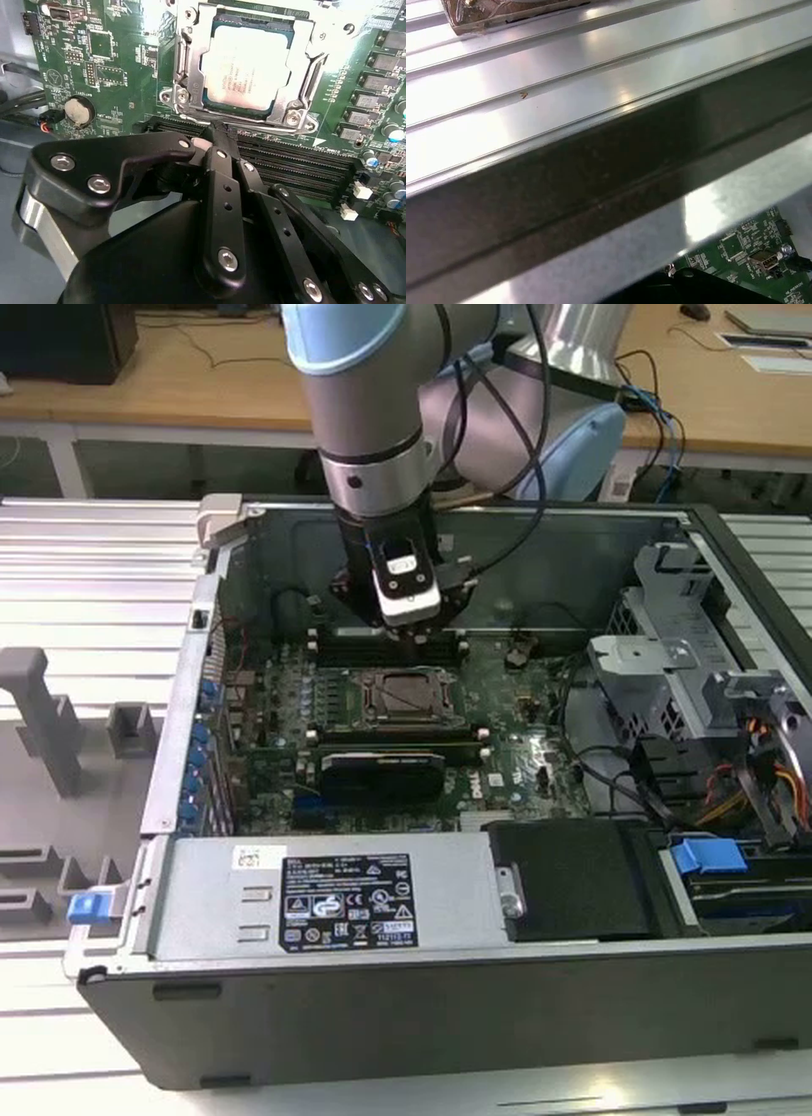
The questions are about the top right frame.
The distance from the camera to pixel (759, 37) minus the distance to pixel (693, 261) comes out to 5.8 cm.
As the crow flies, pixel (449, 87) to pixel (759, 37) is 28.0 cm.
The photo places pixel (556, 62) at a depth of 20.6 cm.
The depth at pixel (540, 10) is 20.5 cm.
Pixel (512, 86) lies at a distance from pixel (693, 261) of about 19.2 cm.
